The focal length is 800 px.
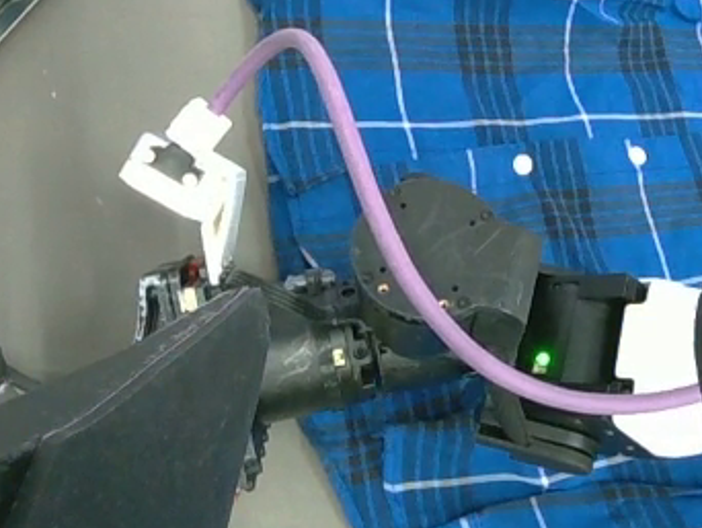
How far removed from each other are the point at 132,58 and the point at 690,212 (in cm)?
36.9

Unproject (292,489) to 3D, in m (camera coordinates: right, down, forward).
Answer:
(-0.029, 0.115, 0.429)

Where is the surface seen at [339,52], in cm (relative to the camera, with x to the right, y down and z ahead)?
(-0.7, -13.2, 50.0)

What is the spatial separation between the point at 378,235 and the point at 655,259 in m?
0.293

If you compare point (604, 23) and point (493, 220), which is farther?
point (604, 23)

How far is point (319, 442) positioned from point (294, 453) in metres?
0.016

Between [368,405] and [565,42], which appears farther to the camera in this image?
[565,42]

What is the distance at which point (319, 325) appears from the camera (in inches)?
13.93

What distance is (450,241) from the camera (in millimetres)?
289

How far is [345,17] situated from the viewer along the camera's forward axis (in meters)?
0.500

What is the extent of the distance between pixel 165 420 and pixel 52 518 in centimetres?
2.6

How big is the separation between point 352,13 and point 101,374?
429 millimetres

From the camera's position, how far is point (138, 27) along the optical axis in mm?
489

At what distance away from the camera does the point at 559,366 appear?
1.099ft

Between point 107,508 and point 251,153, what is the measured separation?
0.395 meters

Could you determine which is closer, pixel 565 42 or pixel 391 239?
pixel 391 239

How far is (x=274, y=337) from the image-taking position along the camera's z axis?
1.156 feet

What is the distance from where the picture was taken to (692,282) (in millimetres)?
504

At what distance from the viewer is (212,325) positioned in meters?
0.127

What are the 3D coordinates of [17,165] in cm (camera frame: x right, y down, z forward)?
(-17.6, -5.4, 45.3)

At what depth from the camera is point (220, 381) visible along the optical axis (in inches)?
5.16

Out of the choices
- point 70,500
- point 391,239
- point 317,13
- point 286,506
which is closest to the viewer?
point 70,500

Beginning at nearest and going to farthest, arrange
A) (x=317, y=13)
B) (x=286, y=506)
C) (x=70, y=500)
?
(x=70, y=500) → (x=286, y=506) → (x=317, y=13)
